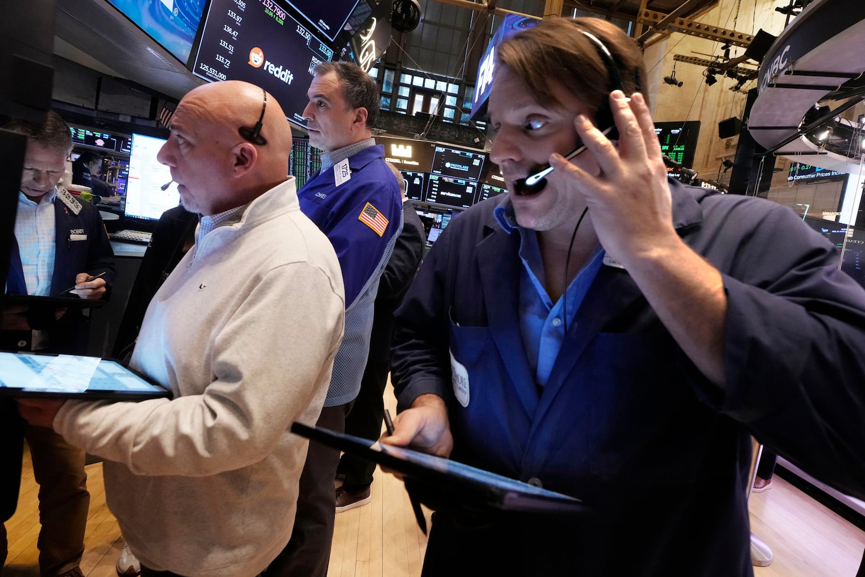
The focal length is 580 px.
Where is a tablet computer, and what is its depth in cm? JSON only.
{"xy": [450, 477], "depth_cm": 43.4}
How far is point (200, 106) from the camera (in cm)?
82.9
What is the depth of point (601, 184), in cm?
49.3
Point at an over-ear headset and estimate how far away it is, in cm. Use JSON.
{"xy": [600, 123], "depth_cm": 62.2}
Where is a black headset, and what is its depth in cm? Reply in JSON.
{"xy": [614, 85], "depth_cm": 61.6}
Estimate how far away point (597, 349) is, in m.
0.599
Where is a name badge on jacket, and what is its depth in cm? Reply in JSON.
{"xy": [459, 380], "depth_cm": 70.6}
